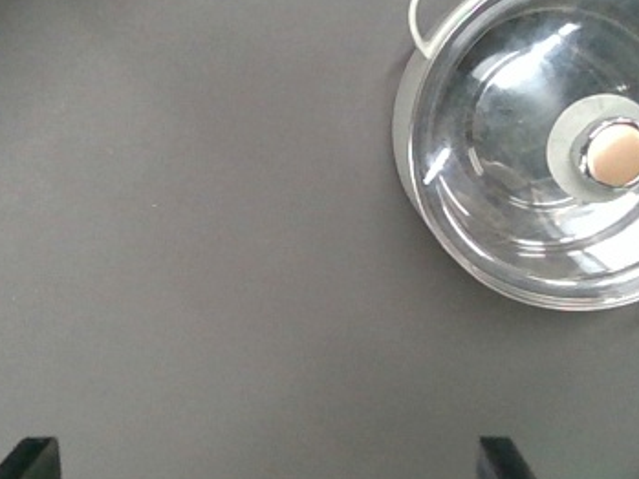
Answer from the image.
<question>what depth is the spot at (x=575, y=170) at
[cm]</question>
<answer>43.7 cm</answer>
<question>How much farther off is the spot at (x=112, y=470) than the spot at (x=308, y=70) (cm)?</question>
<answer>10.3 cm</answer>
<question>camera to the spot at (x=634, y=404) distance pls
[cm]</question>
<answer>67.2 cm</answer>
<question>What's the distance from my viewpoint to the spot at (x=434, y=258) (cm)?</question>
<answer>64.1 cm</answer>
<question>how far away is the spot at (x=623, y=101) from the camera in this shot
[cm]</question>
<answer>43.7 cm</answer>
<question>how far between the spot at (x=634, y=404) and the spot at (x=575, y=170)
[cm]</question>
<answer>33.5 cm</answer>
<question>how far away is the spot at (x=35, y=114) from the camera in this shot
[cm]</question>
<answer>61.5 cm</answer>
